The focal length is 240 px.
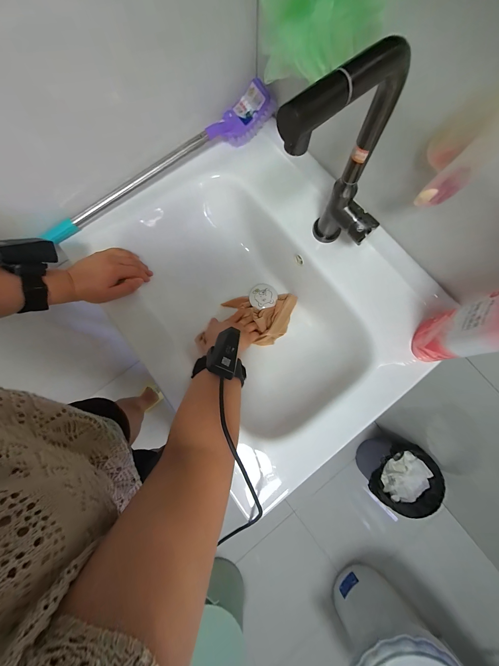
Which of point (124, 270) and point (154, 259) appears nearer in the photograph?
point (124, 270)

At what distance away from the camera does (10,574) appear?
4.99 inches

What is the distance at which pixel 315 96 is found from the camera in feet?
0.55

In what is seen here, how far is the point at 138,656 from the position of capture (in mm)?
124

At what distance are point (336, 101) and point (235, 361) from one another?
10.32 inches

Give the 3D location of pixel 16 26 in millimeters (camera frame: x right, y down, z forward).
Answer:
(-275, -362, 288)

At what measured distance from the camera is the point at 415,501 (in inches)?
41.71

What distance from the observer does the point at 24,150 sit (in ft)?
1.23

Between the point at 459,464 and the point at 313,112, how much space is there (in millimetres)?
1336

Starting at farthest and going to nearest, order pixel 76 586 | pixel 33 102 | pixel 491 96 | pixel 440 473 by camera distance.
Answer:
pixel 440 473, pixel 33 102, pixel 491 96, pixel 76 586

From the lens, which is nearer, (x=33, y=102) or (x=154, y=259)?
(x=33, y=102)

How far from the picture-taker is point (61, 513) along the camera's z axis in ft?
0.55

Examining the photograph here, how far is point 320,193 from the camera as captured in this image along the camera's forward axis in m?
0.46

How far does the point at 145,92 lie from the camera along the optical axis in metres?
0.44

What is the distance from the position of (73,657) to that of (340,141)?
0.63 metres

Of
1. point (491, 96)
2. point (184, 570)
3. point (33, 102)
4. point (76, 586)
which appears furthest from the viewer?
point (33, 102)

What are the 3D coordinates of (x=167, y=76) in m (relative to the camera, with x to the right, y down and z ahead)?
(-0.144, -0.452, 0.430)

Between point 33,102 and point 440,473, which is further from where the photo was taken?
point 440,473

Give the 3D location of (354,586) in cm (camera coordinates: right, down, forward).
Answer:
(52.6, 126.3, 121.6)

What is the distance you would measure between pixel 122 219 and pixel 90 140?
13.6 cm

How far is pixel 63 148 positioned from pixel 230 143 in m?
0.30

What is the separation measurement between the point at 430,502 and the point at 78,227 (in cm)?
152.5

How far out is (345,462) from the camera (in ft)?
4.32
